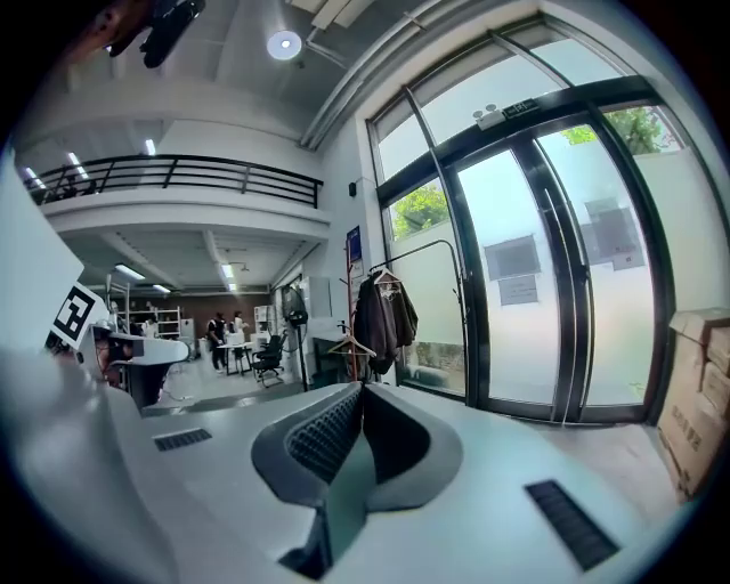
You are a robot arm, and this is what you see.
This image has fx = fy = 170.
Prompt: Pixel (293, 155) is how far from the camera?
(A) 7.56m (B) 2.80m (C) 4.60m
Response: B

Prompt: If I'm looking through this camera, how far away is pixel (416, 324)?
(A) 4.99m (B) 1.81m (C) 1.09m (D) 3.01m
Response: B

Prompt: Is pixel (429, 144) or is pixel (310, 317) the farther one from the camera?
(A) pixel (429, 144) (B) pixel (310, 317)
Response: B

